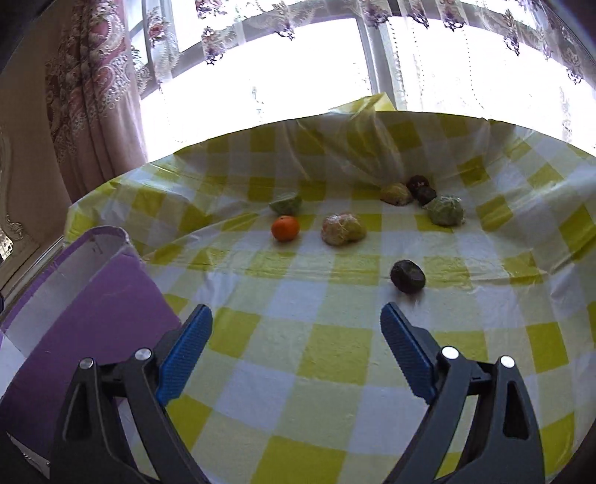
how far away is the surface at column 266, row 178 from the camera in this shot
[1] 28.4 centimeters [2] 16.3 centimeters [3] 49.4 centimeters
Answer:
[3]
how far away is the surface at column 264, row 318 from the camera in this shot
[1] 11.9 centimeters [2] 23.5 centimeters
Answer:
[2]
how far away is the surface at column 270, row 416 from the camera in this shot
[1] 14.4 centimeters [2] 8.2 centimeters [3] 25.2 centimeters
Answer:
[1]
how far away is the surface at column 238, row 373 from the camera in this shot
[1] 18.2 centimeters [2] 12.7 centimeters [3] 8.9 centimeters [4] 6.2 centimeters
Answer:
[1]
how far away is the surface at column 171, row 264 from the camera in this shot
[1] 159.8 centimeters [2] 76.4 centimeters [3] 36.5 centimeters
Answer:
[3]
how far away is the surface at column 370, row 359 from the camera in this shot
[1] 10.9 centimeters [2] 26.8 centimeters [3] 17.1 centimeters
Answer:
[3]
